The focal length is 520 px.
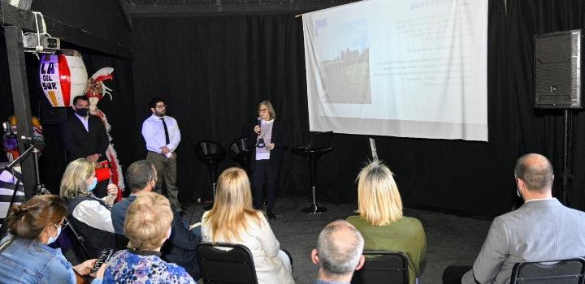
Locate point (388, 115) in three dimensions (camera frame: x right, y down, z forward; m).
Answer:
(1.13, -0.31, 6.09)

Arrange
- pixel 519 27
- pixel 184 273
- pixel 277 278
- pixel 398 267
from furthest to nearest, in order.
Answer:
pixel 519 27 → pixel 277 278 → pixel 398 267 → pixel 184 273

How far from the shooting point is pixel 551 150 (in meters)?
4.88

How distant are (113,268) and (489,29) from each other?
4541 mm

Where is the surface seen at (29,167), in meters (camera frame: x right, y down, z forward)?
(-1.84, 0.18, 3.63)

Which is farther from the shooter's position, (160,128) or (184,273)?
(160,128)

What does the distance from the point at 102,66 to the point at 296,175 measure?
3069 millimetres

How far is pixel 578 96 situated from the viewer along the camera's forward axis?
407 cm

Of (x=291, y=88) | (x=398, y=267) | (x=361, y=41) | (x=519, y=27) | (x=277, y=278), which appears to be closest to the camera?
(x=398, y=267)

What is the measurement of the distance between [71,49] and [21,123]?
7.77 ft

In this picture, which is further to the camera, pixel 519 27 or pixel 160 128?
pixel 160 128

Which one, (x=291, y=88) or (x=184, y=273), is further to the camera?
(x=291, y=88)

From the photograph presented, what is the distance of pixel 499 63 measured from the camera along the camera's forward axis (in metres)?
5.24

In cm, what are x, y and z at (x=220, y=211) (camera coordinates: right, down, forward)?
(-40, 39, 288)

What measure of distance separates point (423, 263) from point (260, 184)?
366cm

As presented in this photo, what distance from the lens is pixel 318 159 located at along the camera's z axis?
21.8ft

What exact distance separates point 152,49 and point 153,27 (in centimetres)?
32

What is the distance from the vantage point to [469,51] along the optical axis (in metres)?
5.16

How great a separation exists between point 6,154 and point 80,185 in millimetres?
2752

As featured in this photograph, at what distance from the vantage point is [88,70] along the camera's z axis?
6590 mm

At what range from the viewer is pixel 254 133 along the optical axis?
249 inches

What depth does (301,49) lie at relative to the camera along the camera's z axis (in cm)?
738

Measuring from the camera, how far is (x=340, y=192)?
7184 millimetres
